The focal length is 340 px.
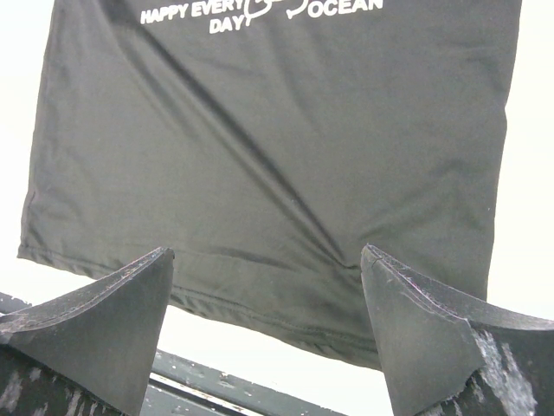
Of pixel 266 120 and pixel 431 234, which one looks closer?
pixel 431 234

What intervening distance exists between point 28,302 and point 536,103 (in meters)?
0.529

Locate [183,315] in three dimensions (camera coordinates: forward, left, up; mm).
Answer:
(317, 90, -99)

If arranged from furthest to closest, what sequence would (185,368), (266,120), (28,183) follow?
(28,183) → (185,368) → (266,120)

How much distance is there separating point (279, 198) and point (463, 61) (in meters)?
0.167

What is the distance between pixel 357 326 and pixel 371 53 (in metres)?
0.207

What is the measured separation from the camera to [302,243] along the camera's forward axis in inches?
10.80

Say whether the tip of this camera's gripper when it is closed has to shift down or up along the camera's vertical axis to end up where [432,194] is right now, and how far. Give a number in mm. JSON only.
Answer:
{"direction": "up", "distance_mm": 30}

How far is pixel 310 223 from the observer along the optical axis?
272 millimetres

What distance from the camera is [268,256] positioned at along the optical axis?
28.5cm

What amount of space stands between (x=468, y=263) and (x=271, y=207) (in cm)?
15.1

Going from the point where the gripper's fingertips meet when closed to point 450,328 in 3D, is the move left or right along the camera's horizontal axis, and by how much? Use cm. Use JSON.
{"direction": "right", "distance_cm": 4.2}

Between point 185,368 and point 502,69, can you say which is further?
point 185,368

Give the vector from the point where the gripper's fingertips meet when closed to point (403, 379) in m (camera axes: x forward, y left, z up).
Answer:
(-0.051, -0.042, -0.030)

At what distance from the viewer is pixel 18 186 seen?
0.409m

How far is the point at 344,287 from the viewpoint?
260mm

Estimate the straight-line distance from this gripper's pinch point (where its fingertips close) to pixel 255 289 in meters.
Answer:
0.148

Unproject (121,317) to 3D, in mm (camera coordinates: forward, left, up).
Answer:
(100, 47, -32)

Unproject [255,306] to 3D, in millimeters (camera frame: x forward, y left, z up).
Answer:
(288, 20, -82)

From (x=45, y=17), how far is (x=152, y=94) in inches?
8.01

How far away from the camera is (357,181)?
260mm

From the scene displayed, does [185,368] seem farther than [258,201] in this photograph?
Yes

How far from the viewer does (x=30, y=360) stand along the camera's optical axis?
0.210 ft

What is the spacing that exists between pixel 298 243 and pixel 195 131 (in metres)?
0.143

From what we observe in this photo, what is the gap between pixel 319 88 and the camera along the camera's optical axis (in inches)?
10.75

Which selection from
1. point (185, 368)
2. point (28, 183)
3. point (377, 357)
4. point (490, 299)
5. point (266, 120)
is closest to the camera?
point (490, 299)

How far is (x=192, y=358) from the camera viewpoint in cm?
31.3
